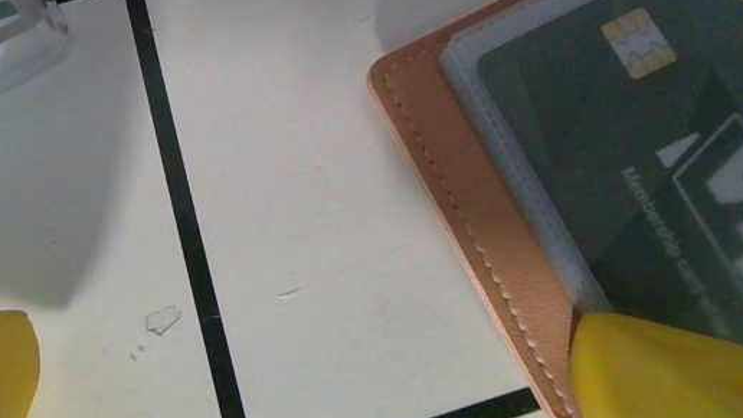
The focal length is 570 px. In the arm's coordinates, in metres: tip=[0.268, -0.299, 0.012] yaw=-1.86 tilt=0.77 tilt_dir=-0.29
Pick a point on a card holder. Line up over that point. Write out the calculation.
Card holder: pixel (471, 175)
Where the gripper would land: (303, 340)
Offset right in the image ≈ 0.030 m
Offset up in the image ≈ 0.028 m
Image right, in the arm's axes = (cos(yaw), sin(yaw)) = (cos(-1.86), sin(-1.86)) = (-0.285, -0.958)
Image up, in the arm's axes = (-sin(yaw), cos(yaw)) = (0.958, -0.285)
Move = offset right · image right + offset up · image up = 0.030 · (-0.285, -0.958) + 0.028 · (0.958, -0.285) = (0.018, -0.037) m
New position = tip + move = (0.268, -0.299) + (0.018, -0.037) = (0.286, -0.336) m
Length of the move = √(0.018² + (-0.037)²) = 0.041 m
Lined up before the move (within 0.02 m)? 0.041 ≥ 0.02, so no
